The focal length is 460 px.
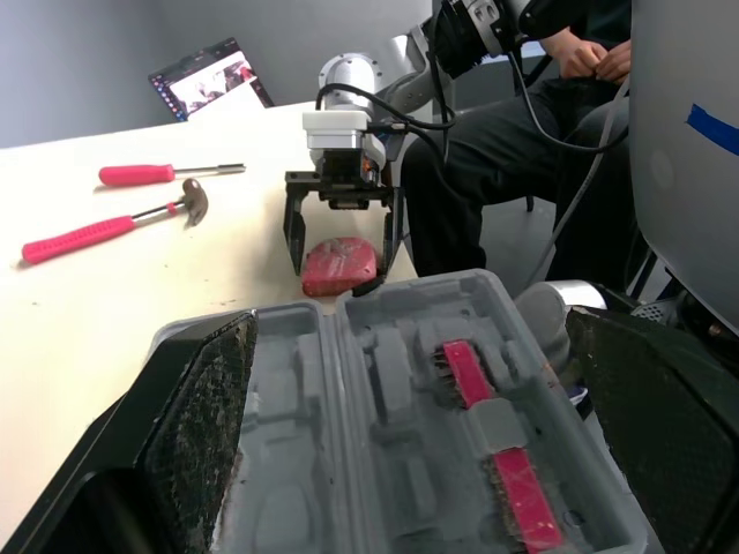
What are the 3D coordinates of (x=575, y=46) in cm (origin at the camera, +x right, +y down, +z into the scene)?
(42.9, -48.9, 95.2)

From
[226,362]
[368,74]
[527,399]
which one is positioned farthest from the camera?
[368,74]

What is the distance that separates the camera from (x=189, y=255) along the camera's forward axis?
1.349 feet

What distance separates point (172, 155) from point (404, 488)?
52.6 cm

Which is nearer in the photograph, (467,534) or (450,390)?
(467,534)

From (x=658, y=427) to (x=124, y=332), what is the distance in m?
0.356

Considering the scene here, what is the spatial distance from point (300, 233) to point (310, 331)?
98 millimetres

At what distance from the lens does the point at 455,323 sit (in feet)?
0.990

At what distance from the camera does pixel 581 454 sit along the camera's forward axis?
0.217m

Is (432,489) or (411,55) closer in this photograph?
(432,489)

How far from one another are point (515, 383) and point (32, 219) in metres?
0.523

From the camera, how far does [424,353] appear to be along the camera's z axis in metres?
0.286

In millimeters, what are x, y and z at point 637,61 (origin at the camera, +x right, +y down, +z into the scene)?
(131, -107, 222)

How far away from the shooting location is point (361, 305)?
1.064 feet

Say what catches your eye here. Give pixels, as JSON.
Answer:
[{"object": "seated person", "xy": [519, 115]}]

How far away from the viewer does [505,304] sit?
0.294 meters

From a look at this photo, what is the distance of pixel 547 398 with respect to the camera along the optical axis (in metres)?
0.243

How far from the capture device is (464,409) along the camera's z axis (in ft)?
0.822
